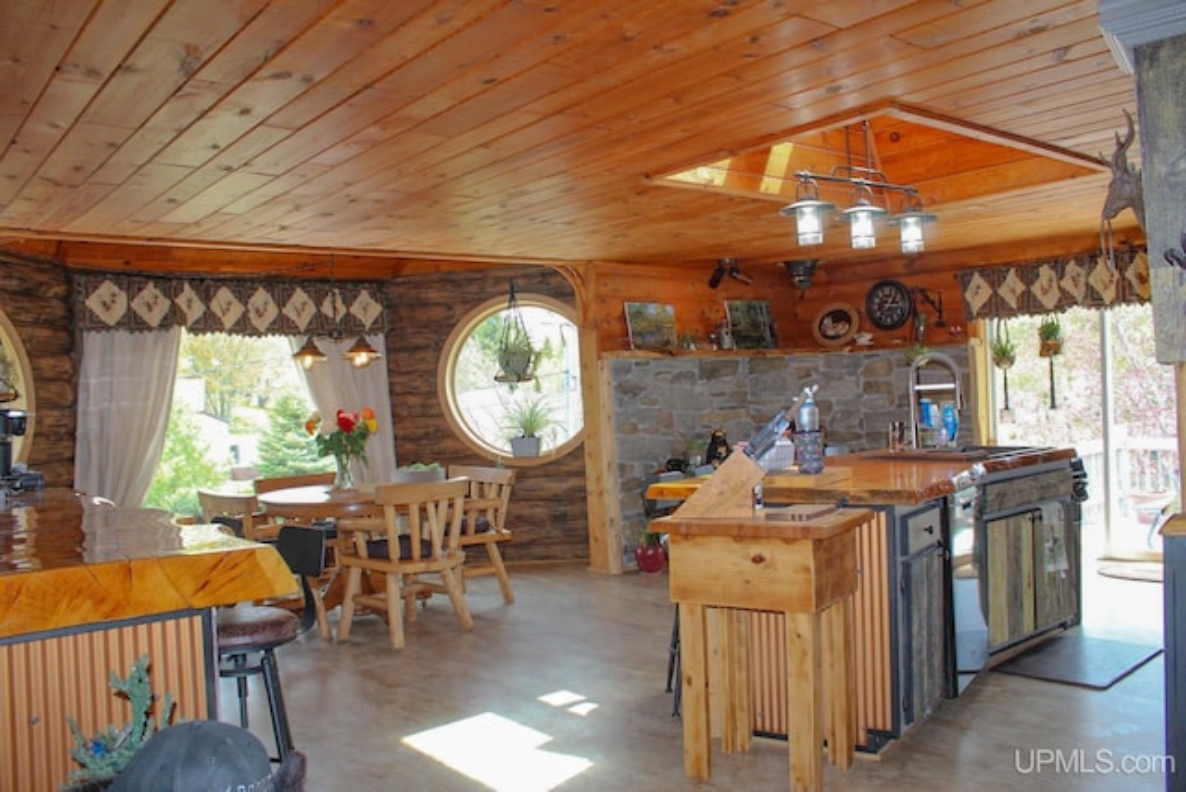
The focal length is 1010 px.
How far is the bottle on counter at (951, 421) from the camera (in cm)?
496.1
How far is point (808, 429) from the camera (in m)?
3.89
